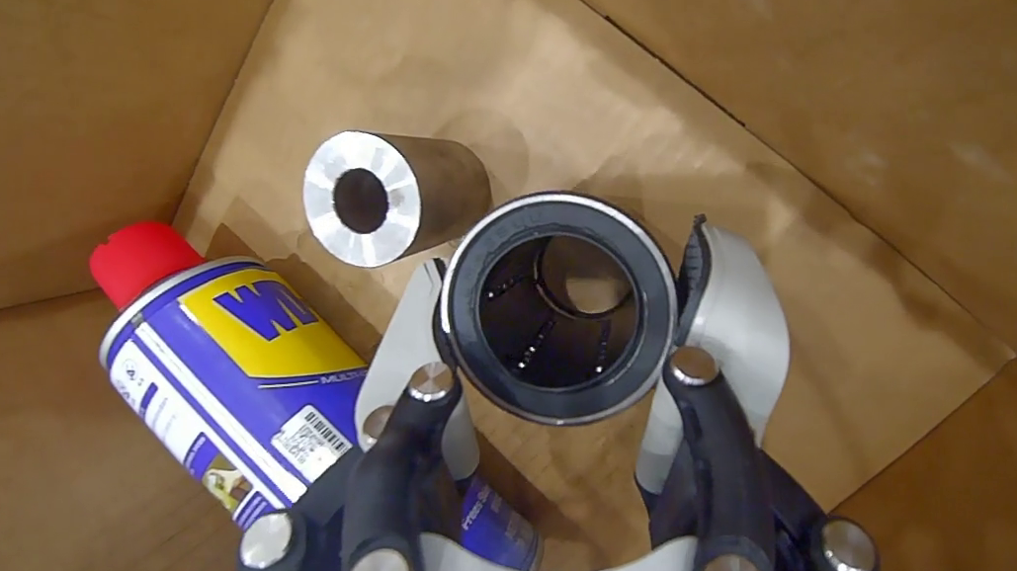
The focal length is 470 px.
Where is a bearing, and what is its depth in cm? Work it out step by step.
Position in the image: (641, 354)
Edges: (512, 413), (606, 203)
Size in the image = sqrt((606 - 512)^2 + (413 - 203)^2) = 230 px
Real size: about 4.8 cm
Depth = focal length * real size / size in the image = 470 * 4.8 / 230 = 9.8 cm
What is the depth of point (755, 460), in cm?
7.4
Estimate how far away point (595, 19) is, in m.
0.155
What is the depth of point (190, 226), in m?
0.210
